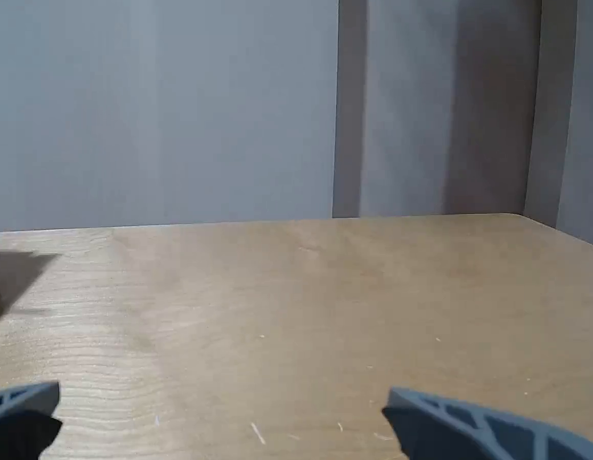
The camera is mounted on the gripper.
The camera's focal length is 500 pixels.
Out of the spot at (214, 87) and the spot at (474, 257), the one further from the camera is the spot at (214, 87).
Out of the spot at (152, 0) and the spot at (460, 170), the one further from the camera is the spot at (460, 170).
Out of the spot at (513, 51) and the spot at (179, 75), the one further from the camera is the spot at (513, 51).
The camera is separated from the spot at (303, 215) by 1.52m.
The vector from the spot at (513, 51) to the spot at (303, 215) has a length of 0.96m.
